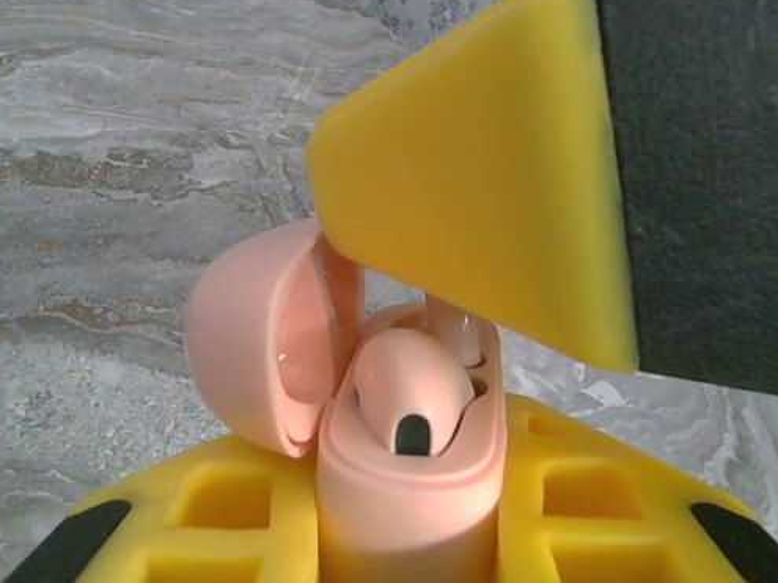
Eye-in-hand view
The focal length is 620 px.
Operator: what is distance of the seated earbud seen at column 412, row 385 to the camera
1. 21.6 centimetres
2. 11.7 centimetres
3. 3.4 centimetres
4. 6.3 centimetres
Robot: 4.
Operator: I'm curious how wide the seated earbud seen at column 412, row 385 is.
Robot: 1.2 centimetres.
